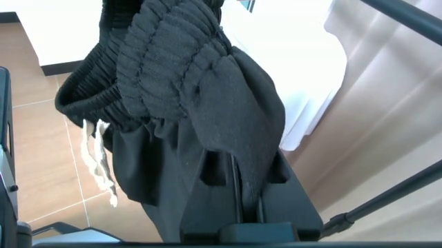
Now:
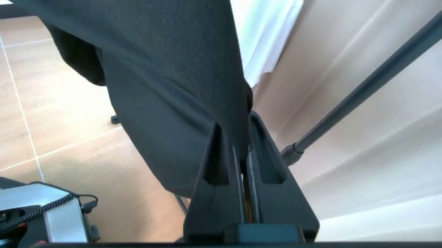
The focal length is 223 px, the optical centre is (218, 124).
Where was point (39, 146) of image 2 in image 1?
[86, 190]
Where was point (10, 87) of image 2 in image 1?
[64, 134]
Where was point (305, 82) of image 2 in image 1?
[341, 145]
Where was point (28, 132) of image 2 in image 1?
[77, 176]
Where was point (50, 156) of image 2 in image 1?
[94, 199]
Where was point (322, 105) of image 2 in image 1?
[358, 167]
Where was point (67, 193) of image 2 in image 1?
[116, 240]
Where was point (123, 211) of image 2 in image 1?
out of view
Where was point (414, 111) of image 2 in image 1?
out of view
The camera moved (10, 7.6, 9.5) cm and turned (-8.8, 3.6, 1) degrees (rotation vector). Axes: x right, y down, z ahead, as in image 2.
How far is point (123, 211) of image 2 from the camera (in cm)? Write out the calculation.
Same point in image 1: out of view, so can't triangulate
Depth by eye ≈ 102.5 cm
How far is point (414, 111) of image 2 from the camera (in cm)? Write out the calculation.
Same point in image 1: out of view, so can't triangulate
Depth by eye ≈ 46.2 cm
